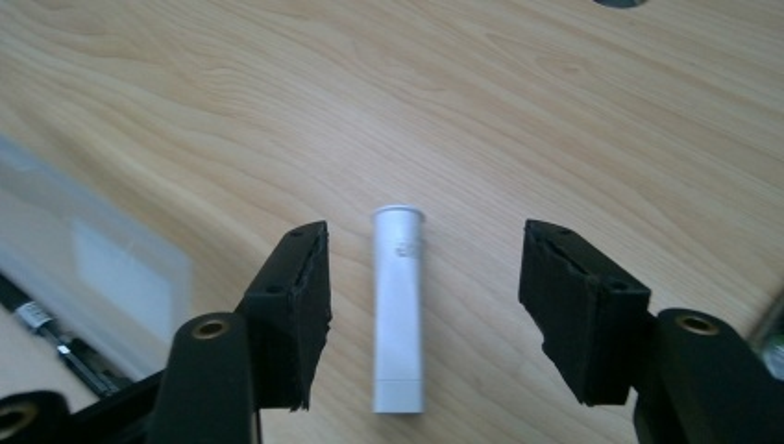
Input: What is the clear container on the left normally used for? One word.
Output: Storage
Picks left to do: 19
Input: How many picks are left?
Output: 19 picks
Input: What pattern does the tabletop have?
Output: It has a light wood-grain pattern with wavy lines.
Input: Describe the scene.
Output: A white cylindrical object lies on a light wooden surface between two black gripper fingers. A translucent plastic container is on the left, with a black pen-like object near it. Part of a dark object shows at the right edge.
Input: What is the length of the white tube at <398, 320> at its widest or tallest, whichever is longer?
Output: 8.6 cm
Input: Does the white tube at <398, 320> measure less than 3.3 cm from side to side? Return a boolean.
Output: True
